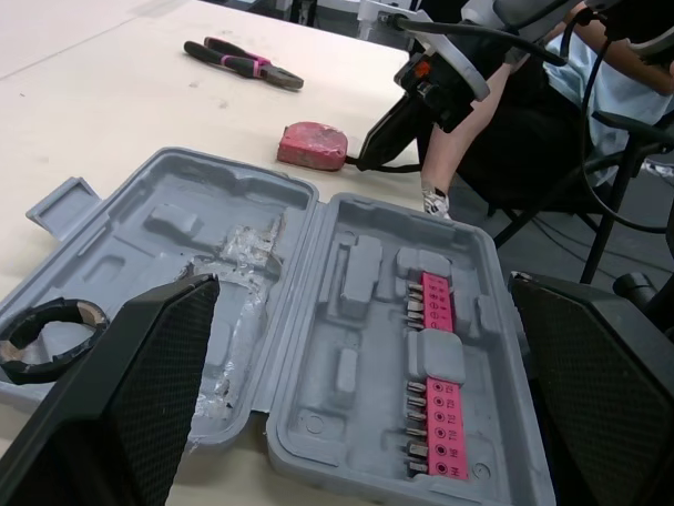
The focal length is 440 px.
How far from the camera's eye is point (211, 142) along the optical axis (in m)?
0.374

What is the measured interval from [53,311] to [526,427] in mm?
227

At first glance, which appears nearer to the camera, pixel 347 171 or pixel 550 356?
pixel 550 356

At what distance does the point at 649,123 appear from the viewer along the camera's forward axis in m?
0.956

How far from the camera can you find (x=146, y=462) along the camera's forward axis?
0.216 ft

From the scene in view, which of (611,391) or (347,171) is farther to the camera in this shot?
(347,171)

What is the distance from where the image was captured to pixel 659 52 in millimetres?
302

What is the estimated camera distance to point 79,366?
62 mm

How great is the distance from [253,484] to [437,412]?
0.086m

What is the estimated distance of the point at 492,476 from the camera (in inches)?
7.37

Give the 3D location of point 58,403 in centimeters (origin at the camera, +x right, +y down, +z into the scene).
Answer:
(-3.7, 2.0, 5.6)

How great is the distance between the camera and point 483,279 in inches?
11.28

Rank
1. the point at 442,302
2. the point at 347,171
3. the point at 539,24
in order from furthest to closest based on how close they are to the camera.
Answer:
the point at 347,171, the point at 539,24, the point at 442,302

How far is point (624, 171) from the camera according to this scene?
3.132 feet

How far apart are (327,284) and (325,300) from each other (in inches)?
0.50

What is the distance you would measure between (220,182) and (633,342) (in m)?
0.287

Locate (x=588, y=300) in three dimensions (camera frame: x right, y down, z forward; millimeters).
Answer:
(44, 8, 76)
